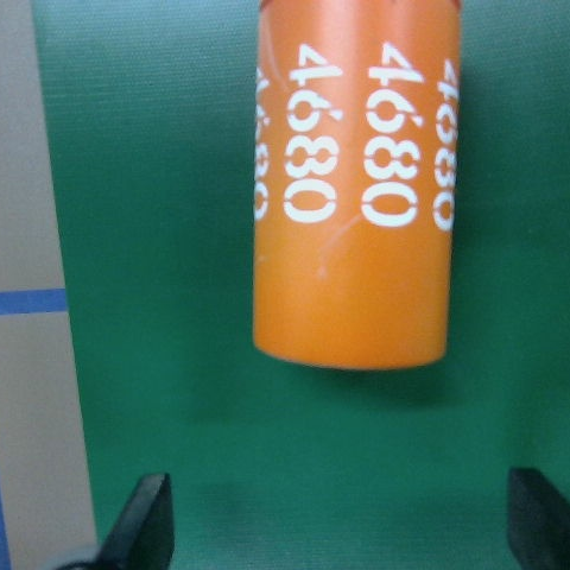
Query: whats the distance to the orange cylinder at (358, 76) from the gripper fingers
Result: ~11 centimetres
